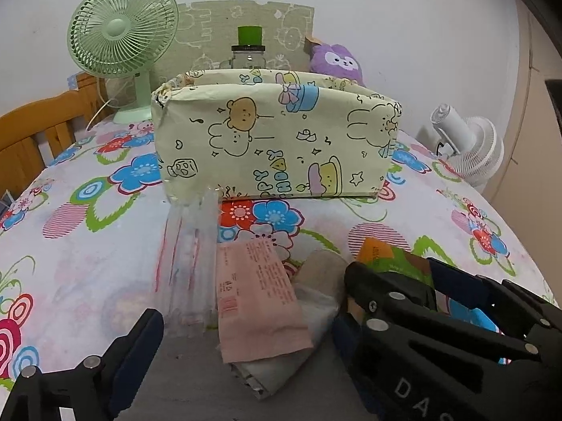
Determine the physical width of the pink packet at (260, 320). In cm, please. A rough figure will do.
4 cm
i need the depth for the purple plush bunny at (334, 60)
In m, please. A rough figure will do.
0.43 m
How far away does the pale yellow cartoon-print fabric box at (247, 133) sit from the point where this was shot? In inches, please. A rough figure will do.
6 in
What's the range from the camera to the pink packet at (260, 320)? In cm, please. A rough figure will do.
10 cm
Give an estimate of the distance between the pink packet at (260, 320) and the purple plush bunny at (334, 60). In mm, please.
606 mm
